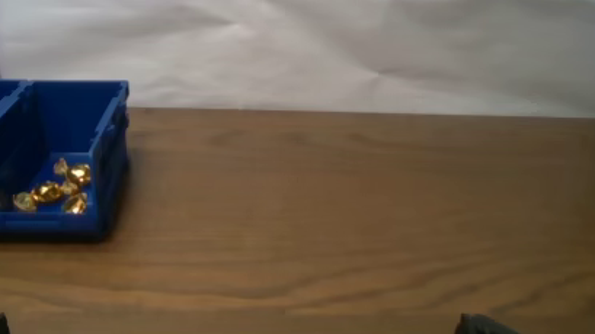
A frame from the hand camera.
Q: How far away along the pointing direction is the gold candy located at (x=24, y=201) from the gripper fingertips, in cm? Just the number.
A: 26.8
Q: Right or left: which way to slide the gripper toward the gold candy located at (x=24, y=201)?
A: left
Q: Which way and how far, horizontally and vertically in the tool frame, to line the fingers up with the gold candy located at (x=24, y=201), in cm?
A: left 18.6, down 14.2
